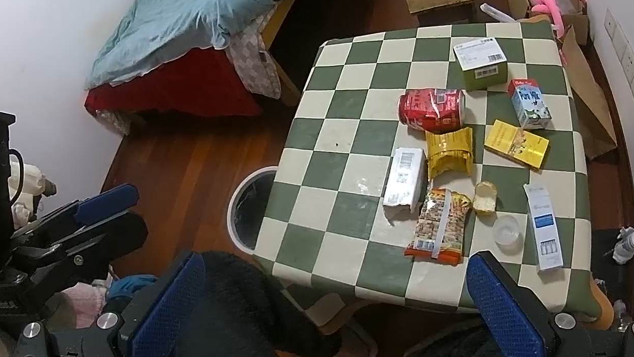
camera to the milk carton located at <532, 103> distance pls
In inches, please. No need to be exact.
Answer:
Roughly 17 in from the viewpoint.
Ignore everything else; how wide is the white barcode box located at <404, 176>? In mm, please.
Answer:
It's about 64 mm across.
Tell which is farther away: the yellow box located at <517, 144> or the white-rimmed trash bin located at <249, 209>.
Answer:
The white-rimmed trash bin.
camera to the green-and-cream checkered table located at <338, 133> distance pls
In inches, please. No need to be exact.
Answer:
Maybe 24 in.
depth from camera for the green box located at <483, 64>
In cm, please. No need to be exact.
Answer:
48 cm.
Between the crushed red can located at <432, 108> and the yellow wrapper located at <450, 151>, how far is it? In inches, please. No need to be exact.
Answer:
Around 3 in, point to point.
